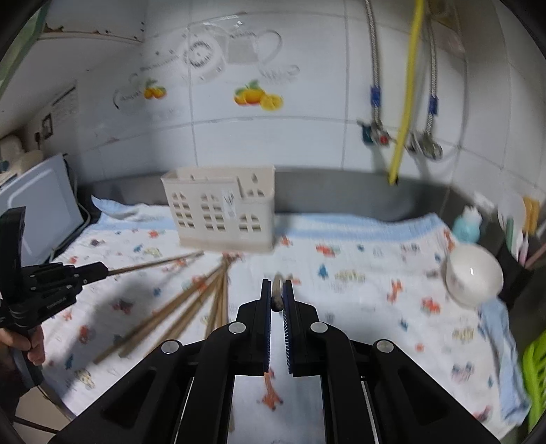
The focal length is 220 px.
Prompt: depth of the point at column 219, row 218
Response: About 35.2 cm

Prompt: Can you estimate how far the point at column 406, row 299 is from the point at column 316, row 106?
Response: About 39.2 cm

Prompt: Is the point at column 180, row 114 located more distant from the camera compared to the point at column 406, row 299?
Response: Yes

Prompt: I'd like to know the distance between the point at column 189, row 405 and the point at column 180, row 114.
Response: About 50.6 cm

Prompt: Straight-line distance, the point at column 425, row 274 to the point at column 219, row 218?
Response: About 38.3 cm

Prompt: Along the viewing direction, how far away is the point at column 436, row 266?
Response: About 32.5 cm

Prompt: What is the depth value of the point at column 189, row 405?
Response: About 3.9 cm

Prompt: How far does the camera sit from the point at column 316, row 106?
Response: About 38.8 cm

